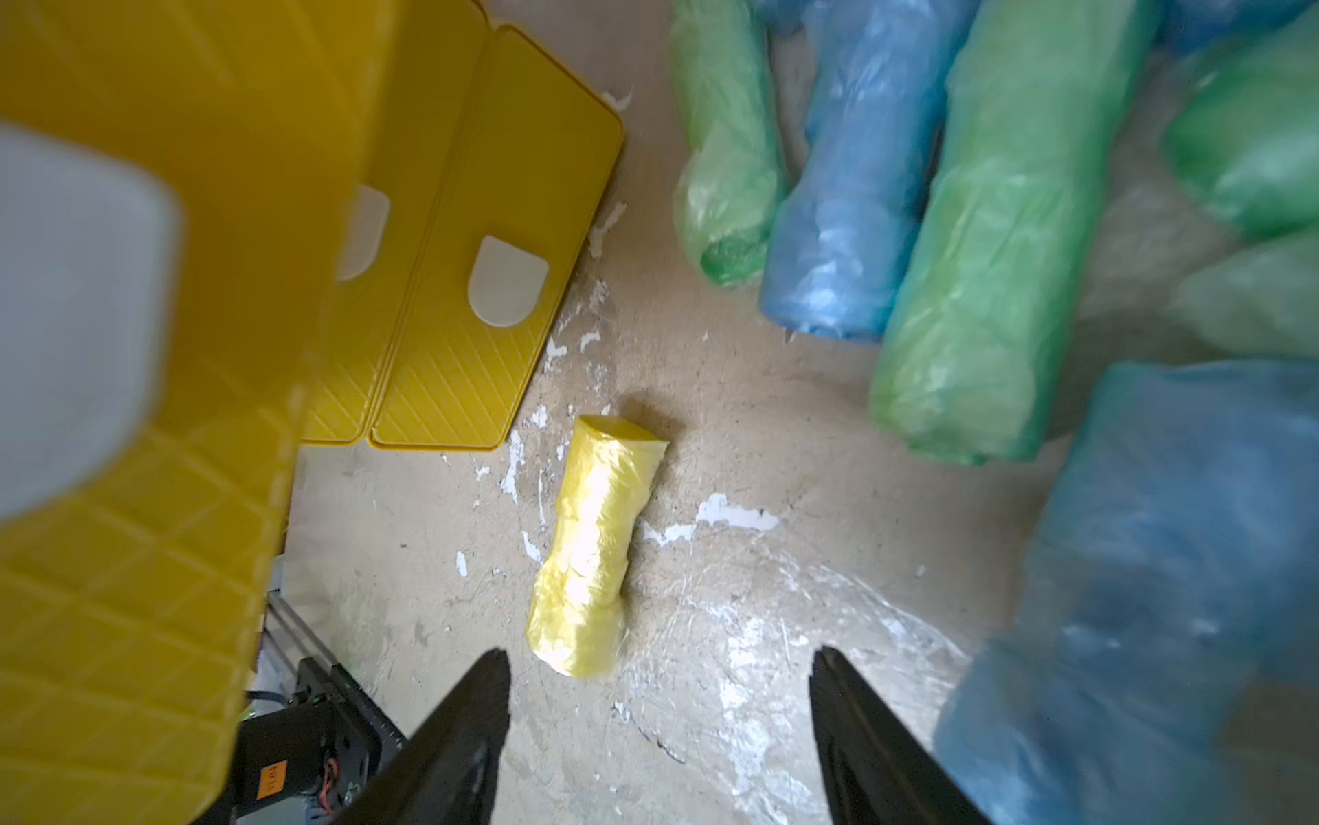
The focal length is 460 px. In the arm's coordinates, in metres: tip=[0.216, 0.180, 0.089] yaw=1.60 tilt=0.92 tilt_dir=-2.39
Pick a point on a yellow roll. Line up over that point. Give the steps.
Yellow roll: pixel (574, 620)
Spot straight below the gripper: (816, 609)
Error right in the image ≈ -0.090 m
Error up in the image ≈ -0.012 m
Image right, in the arm's axes = (cos(yaw), sin(yaw)) = (cos(1.60), sin(1.60)) = (-0.029, 1.000)
Image up, in the arm's axes = (-sin(yaw), cos(yaw)) = (-1.000, -0.029)
Move = error right × image right + error up × image up = -0.090 × (-0.029, 1.000) + (-0.012) × (-1.000, -0.029) = (0.015, -0.090) m
Goal = tip + move = (0.216, 0.180) + (0.015, -0.090) = (0.231, 0.090) m
Distance to move = √(0.015² + (-0.090)²) = 0.091 m
Lined up before the move (within 0.02 m)? 0.091 ≥ 0.02, so no
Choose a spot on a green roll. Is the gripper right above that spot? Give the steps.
Green roll: pixel (1046, 67)
Spot straight below the gripper: (816, 609)
Error right in the image ≈ 0.074 m
Error up in the image ≈ 0.121 m
Image right, in the arm's axes = (cos(yaw), sin(yaw)) = (cos(1.60), sin(1.60)) = (-0.029, 1.000)
Image up, in the arm's axes = (-sin(yaw), cos(yaw)) = (-1.000, -0.029)
Move = error right × image right + error up × image up = 0.074 × (-0.029, 1.000) + 0.121 × (-1.000, -0.029) = (-0.123, 0.070) m
Goal = tip + move = (0.216, 0.180) + (-0.123, 0.070) = (0.093, 0.250) m
Distance to move = √((-0.123)² + 0.070²) = 0.142 m
Lined up (within 0.02 m)? 0.142 ≥ 0.02, so no
